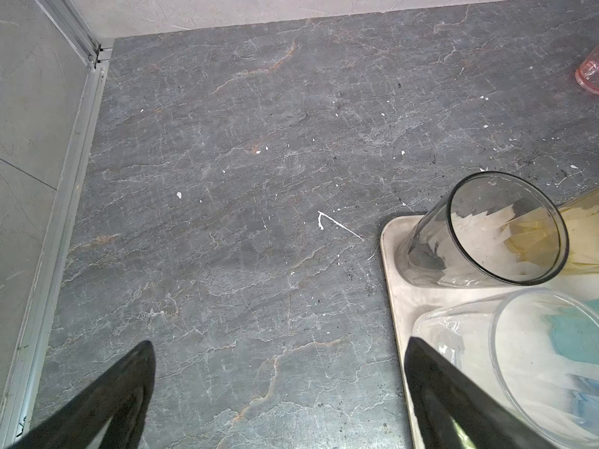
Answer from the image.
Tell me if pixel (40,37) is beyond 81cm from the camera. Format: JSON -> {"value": false}
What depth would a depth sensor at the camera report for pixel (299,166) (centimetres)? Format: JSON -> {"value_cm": 36.9}
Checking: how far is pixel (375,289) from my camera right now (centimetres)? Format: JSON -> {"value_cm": 32.1}
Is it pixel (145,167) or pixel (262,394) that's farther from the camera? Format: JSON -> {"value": "pixel (145,167)"}
